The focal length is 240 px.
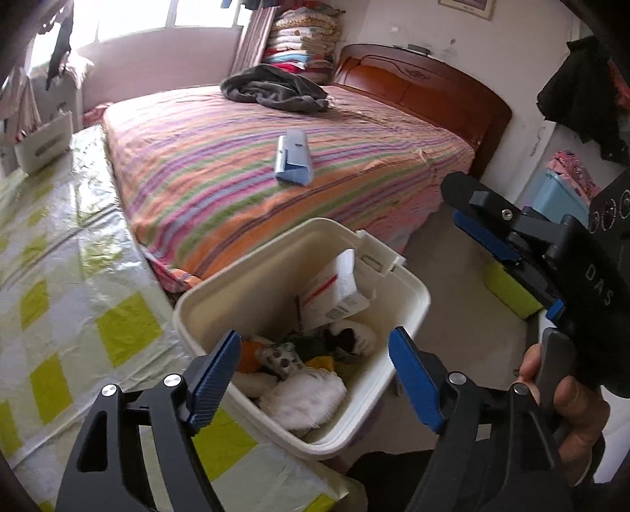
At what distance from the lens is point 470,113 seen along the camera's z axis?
1.30m

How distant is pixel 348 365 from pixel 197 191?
0.30 meters

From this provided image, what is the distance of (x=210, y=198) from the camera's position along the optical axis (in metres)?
0.28

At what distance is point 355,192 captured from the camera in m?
0.41

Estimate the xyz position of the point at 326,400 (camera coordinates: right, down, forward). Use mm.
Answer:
(10, 122, 199)

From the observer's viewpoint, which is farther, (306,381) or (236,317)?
(236,317)

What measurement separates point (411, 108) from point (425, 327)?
5.794ft

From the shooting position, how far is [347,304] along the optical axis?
251mm

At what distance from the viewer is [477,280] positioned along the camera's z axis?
1086 mm

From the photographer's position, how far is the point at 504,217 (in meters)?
0.08

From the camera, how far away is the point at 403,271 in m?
0.26

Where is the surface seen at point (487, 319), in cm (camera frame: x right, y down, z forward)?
(80.6, 24.3, 90.4)

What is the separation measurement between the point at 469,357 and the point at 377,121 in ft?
3.45

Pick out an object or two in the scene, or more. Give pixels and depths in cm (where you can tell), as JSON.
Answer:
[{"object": "checked table", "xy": [118, 331], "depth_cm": 14.9}, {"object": "white lace wad", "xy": [303, 398]}, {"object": "blue-grey box", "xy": [295, 160], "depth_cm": 32.2}, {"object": "bin", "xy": [410, 276], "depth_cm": 25.7}]

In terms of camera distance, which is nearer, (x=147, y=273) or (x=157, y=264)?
(x=147, y=273)

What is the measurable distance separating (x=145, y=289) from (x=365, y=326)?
25.6 cm

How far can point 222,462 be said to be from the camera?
111 millimetres
